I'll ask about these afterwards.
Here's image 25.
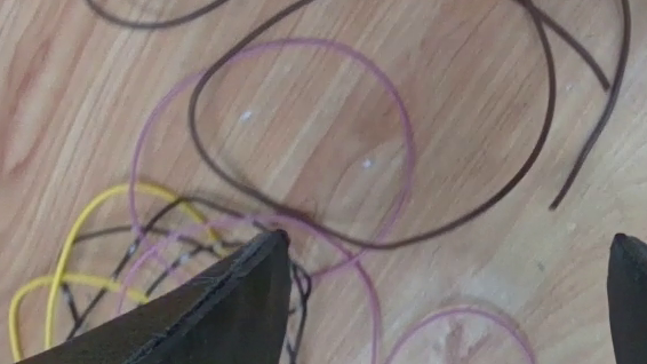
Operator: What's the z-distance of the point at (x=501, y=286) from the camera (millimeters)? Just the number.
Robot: 213
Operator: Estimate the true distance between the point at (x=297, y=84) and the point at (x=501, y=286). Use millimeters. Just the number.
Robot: 85
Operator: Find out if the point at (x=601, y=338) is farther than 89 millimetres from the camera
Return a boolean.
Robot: True
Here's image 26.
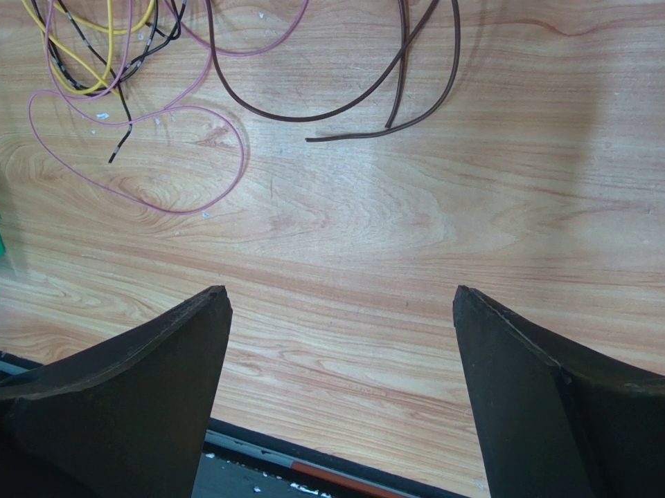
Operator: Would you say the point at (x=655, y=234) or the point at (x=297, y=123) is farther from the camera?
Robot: point at (x=297, y=123)
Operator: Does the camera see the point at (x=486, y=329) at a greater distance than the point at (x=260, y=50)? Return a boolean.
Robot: False
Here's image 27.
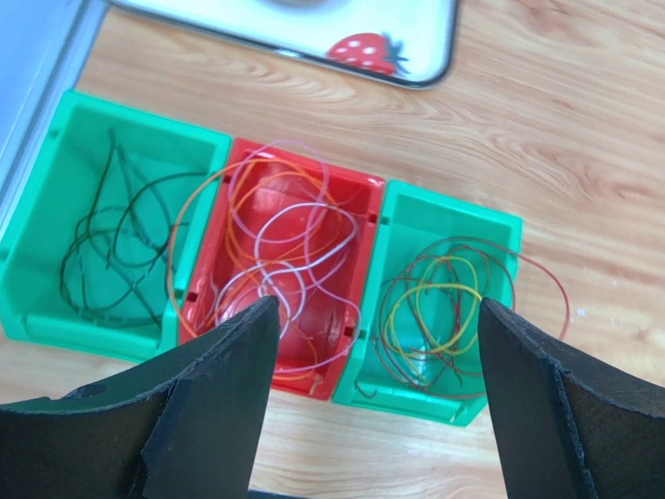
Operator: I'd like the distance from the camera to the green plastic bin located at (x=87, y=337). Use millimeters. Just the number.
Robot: 346
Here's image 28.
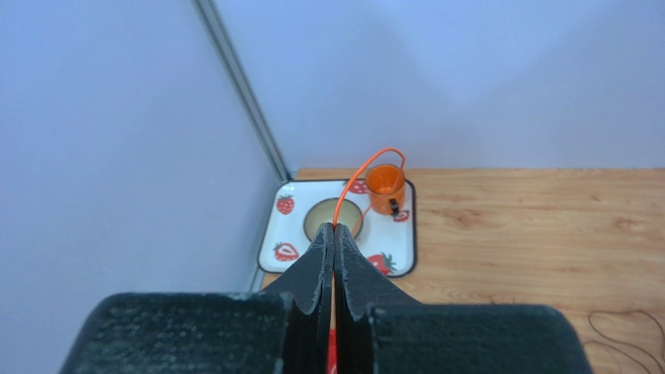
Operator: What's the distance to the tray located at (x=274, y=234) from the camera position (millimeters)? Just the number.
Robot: 814
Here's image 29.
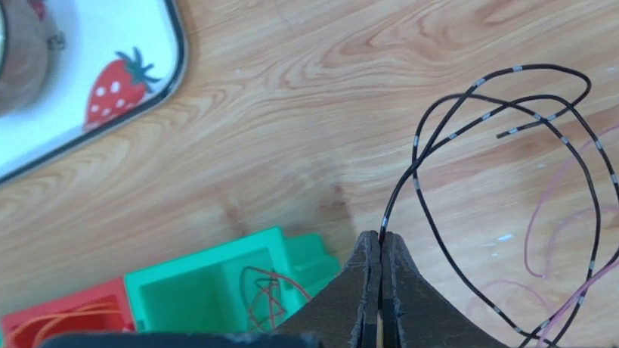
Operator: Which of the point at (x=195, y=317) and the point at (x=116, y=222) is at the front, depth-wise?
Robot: point at (x=195, y=317)
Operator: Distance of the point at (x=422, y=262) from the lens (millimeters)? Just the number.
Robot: 339
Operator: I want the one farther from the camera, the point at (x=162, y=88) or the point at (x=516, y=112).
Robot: point at (x=162, y=88)
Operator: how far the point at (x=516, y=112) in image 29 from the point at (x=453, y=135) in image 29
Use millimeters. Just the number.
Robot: 45
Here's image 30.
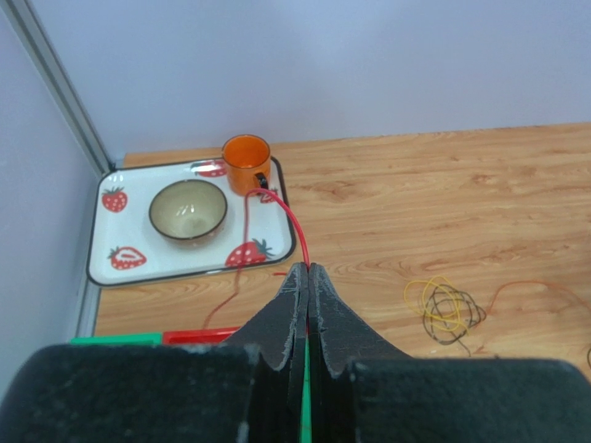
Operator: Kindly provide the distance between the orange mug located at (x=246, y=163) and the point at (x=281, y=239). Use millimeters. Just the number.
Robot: 171
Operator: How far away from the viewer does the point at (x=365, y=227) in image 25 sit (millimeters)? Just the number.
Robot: 224
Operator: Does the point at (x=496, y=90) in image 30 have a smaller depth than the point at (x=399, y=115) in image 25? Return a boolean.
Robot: False
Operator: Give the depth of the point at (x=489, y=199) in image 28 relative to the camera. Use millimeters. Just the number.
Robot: 768
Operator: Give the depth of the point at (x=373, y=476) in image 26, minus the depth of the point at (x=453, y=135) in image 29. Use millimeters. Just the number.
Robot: -44
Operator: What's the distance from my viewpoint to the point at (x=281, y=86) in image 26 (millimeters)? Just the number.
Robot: 201
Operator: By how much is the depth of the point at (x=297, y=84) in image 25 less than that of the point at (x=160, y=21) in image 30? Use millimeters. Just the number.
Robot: 420
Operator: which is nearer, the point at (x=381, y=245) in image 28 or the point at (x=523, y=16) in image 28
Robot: point at (x=523, y=16) in image 28
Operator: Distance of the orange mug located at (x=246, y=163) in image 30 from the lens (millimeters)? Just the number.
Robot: 782
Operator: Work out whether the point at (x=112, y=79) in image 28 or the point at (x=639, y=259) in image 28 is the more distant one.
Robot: point at (x=639, y=259) in image 28
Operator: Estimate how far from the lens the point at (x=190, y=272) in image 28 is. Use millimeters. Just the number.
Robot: 604
